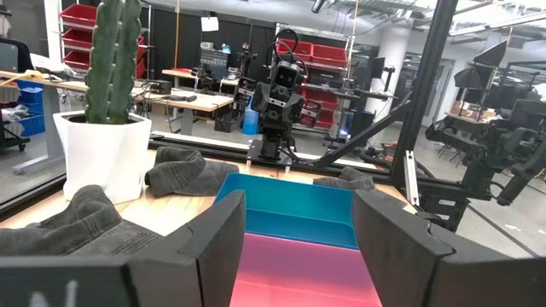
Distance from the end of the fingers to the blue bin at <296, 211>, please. 439 millimetres away.
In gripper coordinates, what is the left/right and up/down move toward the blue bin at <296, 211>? Go 29 millimetres right and 230 millimetres down.
